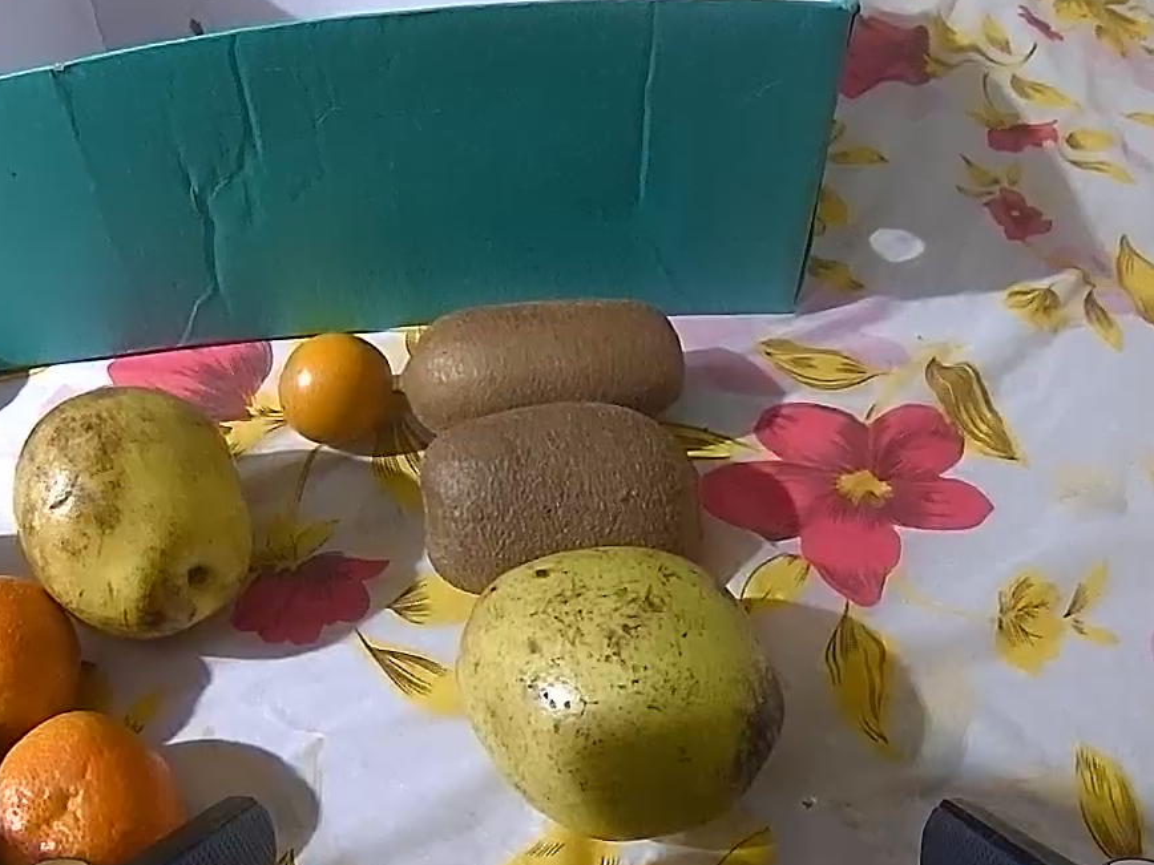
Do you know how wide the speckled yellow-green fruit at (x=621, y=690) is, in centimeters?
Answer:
5.5
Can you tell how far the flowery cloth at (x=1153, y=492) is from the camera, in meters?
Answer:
0.271
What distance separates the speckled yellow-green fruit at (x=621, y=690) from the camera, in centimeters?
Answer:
17.4
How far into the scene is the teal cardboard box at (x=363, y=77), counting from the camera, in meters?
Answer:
0.214
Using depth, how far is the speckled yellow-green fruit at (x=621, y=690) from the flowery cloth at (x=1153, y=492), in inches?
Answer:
7.8
